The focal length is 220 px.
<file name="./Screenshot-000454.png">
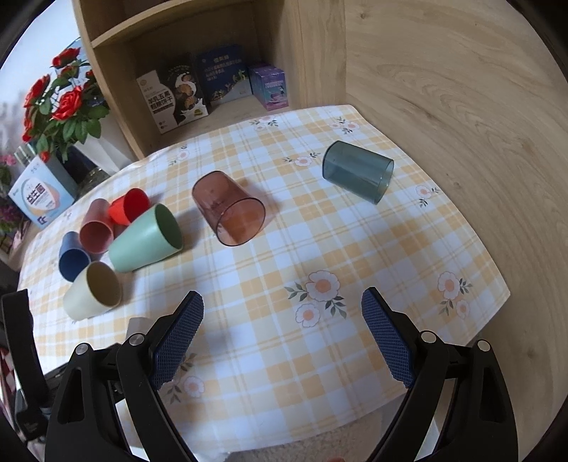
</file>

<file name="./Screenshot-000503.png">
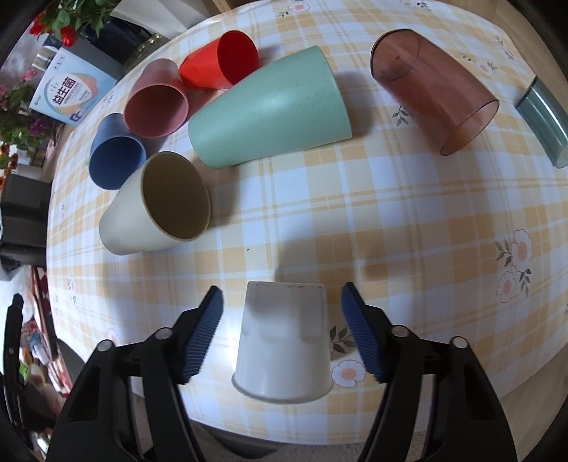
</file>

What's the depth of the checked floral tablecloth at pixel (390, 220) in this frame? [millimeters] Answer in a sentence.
The range from the camera to the checked floral tablecloth at pixel (390, 220) is 144 mm.

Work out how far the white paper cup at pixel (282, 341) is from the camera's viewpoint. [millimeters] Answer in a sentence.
The range from the camera to the white paper cup at pixel (282, 341) is 102 mm.

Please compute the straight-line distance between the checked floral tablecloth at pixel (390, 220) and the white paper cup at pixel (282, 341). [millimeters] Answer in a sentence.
Measured in 3D, the distance from the checked floral tablecloth at pixel (390, 220) to the white paper cup at pixel (282, 341) is 109 mm.

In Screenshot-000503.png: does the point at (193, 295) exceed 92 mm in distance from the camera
yep

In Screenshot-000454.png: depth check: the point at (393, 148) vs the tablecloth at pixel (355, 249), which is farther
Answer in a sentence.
Of the point at (393, 148) and the tablecloth at pixel (355, 249), the one farther from the camera is the point at (393, 148).

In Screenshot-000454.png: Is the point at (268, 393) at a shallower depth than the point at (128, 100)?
yep

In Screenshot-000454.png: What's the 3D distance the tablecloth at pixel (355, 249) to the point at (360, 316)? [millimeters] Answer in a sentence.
The 3D distance between the tablecloth at pixel (355, 249) and the point at (360, 316) comes to 86 mm.

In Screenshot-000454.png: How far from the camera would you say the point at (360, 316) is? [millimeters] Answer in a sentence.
Measured from the camera, the point at (360, 316) is 220 mm away.

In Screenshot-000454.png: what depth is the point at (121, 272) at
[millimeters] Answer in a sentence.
The distance between the lens and the point at (121, 272) is 260 mm.

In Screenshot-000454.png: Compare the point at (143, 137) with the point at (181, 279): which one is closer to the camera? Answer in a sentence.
Of the point at (143, 137) and the point at (181, 279), the camera is closer to the point at (181, 279).

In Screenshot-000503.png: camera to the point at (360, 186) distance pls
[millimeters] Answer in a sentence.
The camera sees the point at (360, 186) at a depth of 152 mm.

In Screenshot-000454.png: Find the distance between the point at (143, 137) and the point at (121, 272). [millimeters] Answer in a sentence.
The estimated distance from the point at (121, 272) to the point at (143, 137) is 382 mm.

